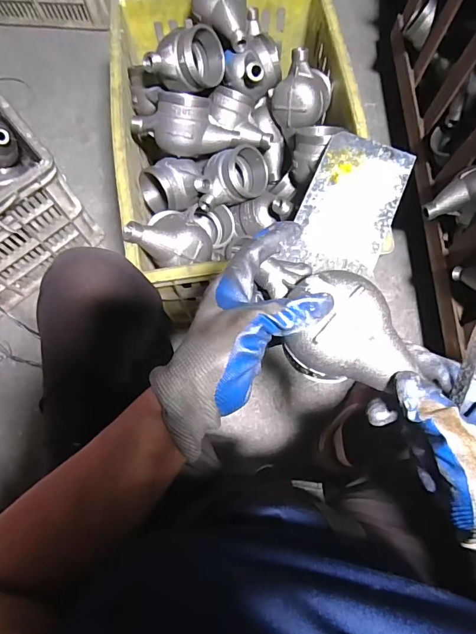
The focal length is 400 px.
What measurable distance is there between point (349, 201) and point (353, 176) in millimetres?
38

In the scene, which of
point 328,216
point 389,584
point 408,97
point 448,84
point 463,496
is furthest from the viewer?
point 408,97

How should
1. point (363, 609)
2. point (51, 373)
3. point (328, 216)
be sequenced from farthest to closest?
point (328, 216) → point (51, 373) → point (363, 609)

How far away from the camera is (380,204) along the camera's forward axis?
1.790 ft

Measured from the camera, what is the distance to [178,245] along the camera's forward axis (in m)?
0.536

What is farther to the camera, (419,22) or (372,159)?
(419,22)

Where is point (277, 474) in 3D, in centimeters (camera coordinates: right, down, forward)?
(7.4, 29.6, 75.6)

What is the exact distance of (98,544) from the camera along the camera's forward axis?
9.67 inches

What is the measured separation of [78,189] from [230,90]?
43.6cm

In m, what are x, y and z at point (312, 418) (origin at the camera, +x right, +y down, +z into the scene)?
(0.142, 0.195, 0.775)

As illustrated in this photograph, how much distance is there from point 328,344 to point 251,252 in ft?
0.298

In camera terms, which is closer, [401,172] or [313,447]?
[401,172]

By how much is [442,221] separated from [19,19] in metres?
1.077

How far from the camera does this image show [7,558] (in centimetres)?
24.6

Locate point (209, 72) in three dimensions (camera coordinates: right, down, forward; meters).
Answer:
(-0.044, -0.379, 0.624)

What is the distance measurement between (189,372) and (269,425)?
0.551 metres

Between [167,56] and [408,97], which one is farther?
[408,97]

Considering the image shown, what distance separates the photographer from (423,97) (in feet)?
2.620

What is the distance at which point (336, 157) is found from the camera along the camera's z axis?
1.848 ft

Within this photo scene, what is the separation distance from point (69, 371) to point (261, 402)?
479 mm

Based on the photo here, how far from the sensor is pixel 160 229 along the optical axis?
1.780 feet

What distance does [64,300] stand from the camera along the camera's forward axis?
1.220 ft

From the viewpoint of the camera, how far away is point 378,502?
1.336ft
